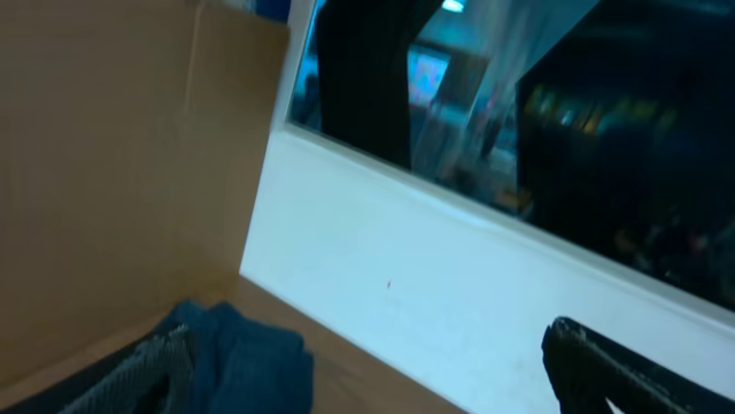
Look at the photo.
Operator: Which is closer to where the photo was taken from, the navy garment at 247,362 or the brown board at 105,173?
Robot: The brown board is closer to the camera.
Operator: Can you tell me whether pixel 144,321 or pixel 48,137 is closer to the camera?
Robot: Pixel 48,137 sits closer.
Operator: In this picture, how far from the camera is pixel 565,331?
Robot: About 0.088 m.
